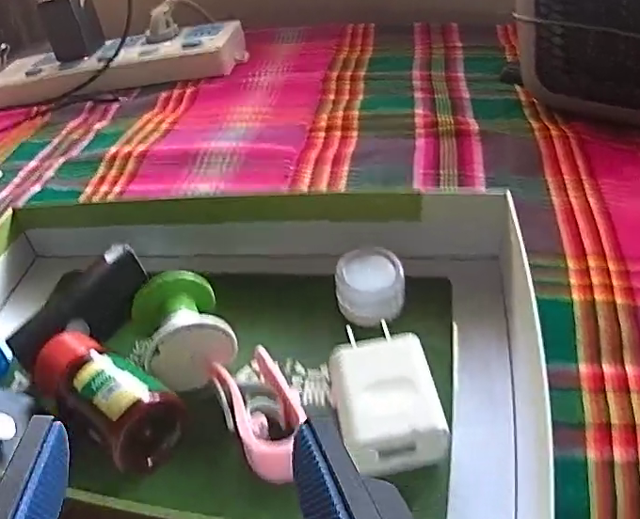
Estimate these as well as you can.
**Question:** Let me know whether the surface at [256, 142] is farther from the camera than 50cm.
**Answer:** no

**Question:** What is the true 3D distance from the surface at [610, 463] to the surface at [524, 232]? Measure in cm.
**Answer:** 12.6cm

**Question:** Work out how much farther the surface at [379, 102] lies from the camera than the surface at [86, 312] does. Measure in cm.
**Answer:** 16.5cm

**Question:** For this image, determine the depth of the surface at [298, 448]. Measure in cm.
**Answer:** 11.5cm

**Question:** Next, the distance between the surface at [379, 102] and the surface at [256, 142]. Measure in cm.
**Answer:** 9.4cm

**Question:** is the surface at [524, 232] closer than 14cm to the camera
**Answer:** no

